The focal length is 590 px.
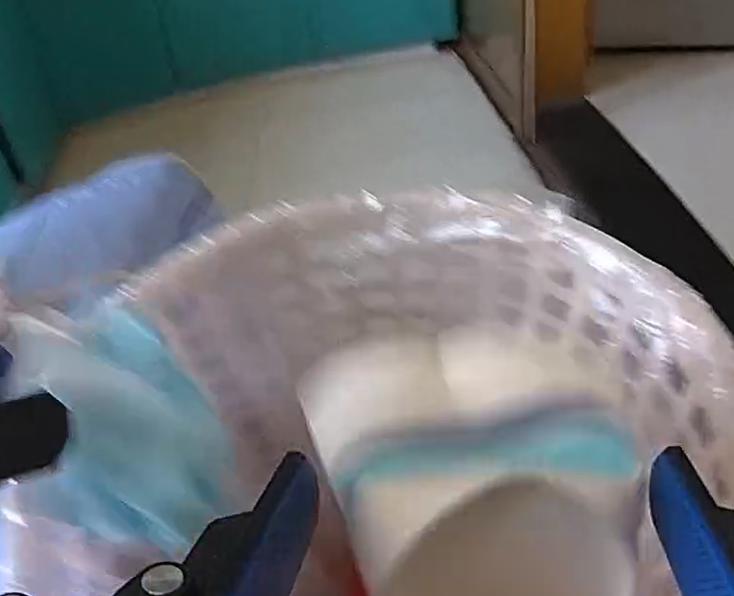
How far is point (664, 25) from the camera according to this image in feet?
4.75

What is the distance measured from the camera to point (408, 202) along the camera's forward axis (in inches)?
10.80

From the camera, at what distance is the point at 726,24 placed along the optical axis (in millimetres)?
1441

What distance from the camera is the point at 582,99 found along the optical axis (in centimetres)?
131.9

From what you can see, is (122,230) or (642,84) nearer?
(122,230)

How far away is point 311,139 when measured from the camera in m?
1.37

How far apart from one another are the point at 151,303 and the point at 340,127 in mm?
1205

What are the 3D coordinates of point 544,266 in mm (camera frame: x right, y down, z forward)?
(79, -14, 259)

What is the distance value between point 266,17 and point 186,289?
59.03 inches

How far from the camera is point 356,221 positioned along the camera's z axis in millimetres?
282

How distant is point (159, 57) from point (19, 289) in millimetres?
1420

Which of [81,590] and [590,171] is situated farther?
[590,171]

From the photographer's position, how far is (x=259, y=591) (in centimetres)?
8.2

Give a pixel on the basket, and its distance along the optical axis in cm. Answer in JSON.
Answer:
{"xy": [710, 359], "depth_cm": 17.9}

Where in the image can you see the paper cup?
(489, 522)

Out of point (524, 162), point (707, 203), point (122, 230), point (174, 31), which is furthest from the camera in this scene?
point (174, 31)

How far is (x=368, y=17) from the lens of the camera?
1567 mm

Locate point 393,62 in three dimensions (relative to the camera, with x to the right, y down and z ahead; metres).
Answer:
(0.058, -0.685, 1.642)

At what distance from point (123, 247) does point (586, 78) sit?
4.609ft
